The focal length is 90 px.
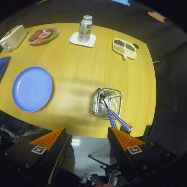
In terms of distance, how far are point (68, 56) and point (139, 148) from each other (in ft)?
1.38

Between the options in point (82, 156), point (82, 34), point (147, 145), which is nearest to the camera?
point (147, 145)

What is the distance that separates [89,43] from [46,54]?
22.6 cm

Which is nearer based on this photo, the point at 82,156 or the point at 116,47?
the point at 116,47

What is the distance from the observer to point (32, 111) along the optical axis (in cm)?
25.4

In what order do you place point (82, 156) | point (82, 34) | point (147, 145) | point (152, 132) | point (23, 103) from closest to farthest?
point (147, 145) → point (23, 103) → point (82, 34) → point (152, 132) → point (82, 156)

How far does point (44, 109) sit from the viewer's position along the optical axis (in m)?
0.29

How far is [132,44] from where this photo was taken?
17.37 inches

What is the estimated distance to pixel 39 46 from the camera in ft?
1.09

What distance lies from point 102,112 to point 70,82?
18.9 centimetres

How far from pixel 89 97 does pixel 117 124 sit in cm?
18.7

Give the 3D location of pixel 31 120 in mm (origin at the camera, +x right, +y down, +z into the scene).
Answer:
(-255, 125, 269)

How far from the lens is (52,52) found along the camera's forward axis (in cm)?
33.8

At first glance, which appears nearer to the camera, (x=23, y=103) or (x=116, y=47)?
(x=23, y=103)

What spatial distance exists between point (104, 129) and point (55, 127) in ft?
0.65

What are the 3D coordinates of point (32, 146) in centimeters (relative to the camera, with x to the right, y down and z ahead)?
(-6.5, 6.4, 5.6)

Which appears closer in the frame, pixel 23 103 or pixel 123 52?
pixel 23 103

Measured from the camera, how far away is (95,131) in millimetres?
318

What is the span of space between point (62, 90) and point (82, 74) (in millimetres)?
110

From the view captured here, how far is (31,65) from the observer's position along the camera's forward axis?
12.08 inches

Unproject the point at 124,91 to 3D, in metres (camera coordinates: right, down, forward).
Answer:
(0.143, -0.012, 0.367)

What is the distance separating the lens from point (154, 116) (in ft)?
1.30

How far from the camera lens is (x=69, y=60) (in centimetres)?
34.4
